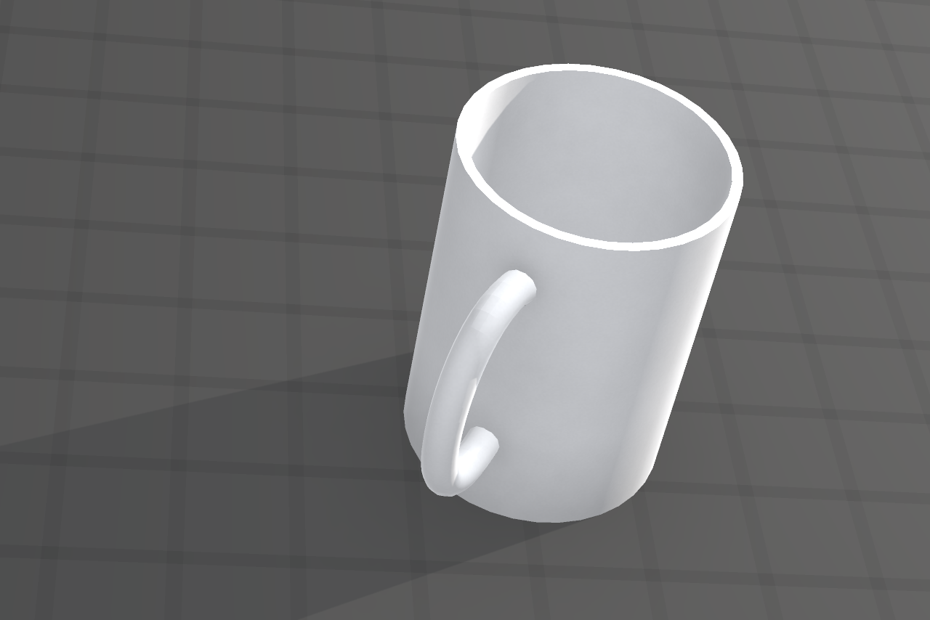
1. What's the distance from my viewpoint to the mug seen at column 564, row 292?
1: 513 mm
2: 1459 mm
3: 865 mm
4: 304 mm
1
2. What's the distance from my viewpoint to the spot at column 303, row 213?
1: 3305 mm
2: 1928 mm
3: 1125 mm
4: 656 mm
4
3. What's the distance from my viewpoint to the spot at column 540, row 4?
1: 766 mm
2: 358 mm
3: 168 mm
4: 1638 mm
1
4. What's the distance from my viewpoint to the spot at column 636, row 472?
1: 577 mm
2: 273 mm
1
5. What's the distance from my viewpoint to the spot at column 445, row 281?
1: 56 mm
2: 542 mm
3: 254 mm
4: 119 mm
2
